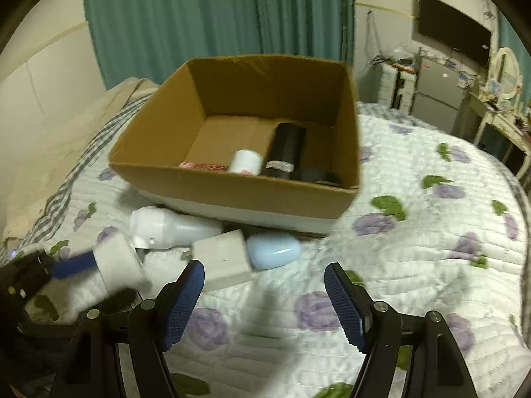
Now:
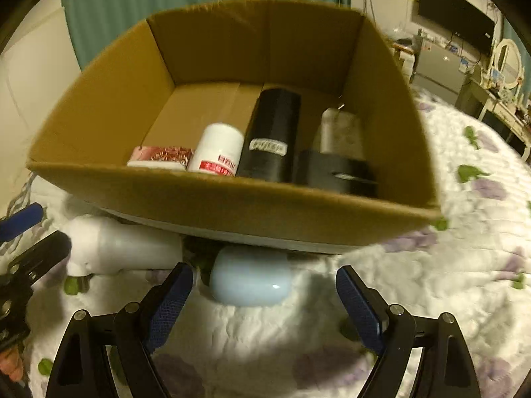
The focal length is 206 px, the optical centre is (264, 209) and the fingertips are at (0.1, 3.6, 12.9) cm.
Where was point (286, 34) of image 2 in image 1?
[293, 83]
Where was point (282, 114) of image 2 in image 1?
[291, 143]
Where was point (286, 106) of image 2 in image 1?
[294, 137]
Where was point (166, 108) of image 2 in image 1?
[201, 133]
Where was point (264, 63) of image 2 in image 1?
[276, 103]
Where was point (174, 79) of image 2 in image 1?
[206, 110]
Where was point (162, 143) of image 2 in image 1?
[200, 160]
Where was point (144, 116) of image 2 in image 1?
[185, 138]
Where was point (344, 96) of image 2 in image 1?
[336, 128]
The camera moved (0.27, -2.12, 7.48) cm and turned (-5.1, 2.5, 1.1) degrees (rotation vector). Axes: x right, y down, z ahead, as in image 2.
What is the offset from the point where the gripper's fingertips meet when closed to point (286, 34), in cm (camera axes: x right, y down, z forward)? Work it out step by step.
In image 1: (293, 83)
Lens distortion: too large to triangulate
Estimated depth ≈ 13.9 cm
Right of the camera ≈ 2.1 cm
Down from the camera ≈ -16.3 cm
Offset = (right, down, depth) - fingertips = (2.1, -16.3, 13.9) - (0.1, 3.6, 12.9) = (2.0, -19.9, 1.0) cm
Between the fingers? no
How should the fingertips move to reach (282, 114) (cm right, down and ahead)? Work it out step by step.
In image 1: (291, 143)
Lens distortion: small
With the camera's turn undone = (291, 143) rotated by (5.1, -2.5, -1.1) degrees = (281, 122)
Parallax in y = 122 - 114 = 8 px, too small to triangulate
Estimated depth ≈ 16.8 cm
Right of the camera ≈ 1.6 cm
Down from the camera ≈ -8.4 cm
Offset = (right, down, depth) - fingertips = (1.6, -8.4, 16.8) - (0.1, 3.6, 12.9) = (1.5, -12.0, 3.9) cm
Between the fingers? no
